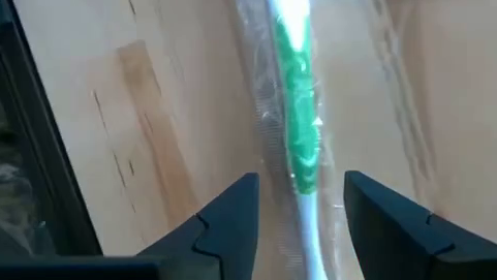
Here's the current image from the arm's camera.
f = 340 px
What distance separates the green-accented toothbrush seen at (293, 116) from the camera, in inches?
about 4.2 inches

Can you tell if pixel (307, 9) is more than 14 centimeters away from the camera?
nope

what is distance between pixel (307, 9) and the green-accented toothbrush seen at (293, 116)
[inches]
about 1.4 inches

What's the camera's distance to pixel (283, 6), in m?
about 0.104 meters

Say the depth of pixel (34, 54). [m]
about 0.140 meters

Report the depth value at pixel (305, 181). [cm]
about 10.8 centimeters

